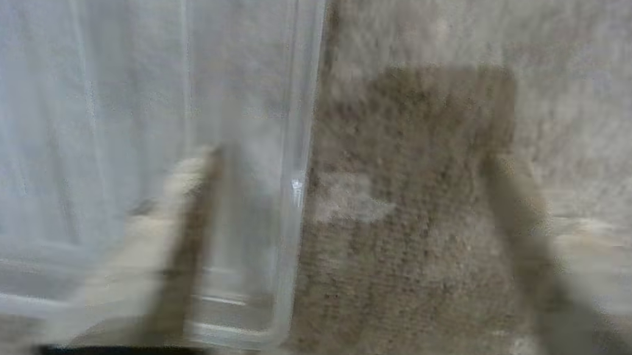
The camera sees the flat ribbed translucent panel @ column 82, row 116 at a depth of 14 cm.
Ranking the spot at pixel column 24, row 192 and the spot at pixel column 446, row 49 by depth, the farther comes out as the spot at pixel column 24, row 192.
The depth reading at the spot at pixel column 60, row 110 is 14 cm.
